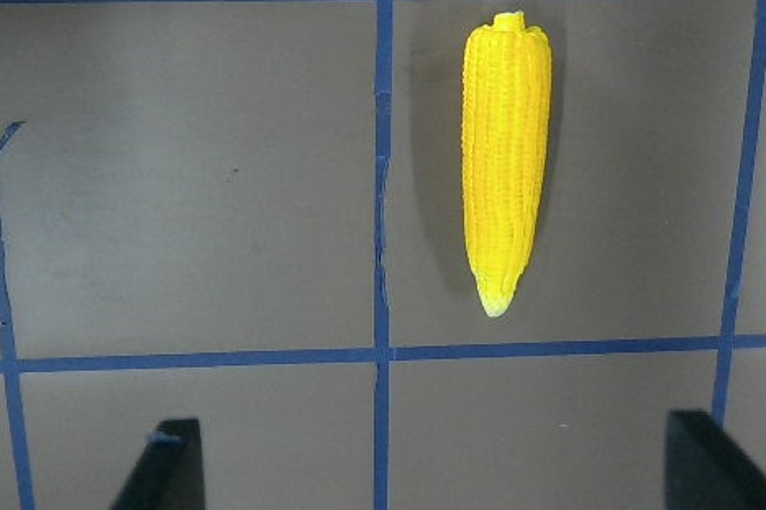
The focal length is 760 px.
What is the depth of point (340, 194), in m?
0.482
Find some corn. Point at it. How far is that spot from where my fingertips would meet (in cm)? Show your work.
Where the fingertips would meet: at (429, 432), depth ≈ 16.0 cm
Corn: at (506, 53), depth ≈ 42.2 cm
Forward = object depth - fingertip depth = 42.2 - 16.0 = 26.2 cm
Right of the fingertips ≈ 6.3 cm
Down from the fingertips ≈ -11.6 cm
Distance = √(forward² + right² + down²) = √(26.2² + 6.3² + (-11.6)²) = 29.3 cm
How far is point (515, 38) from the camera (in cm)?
42.3
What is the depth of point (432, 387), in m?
0.518
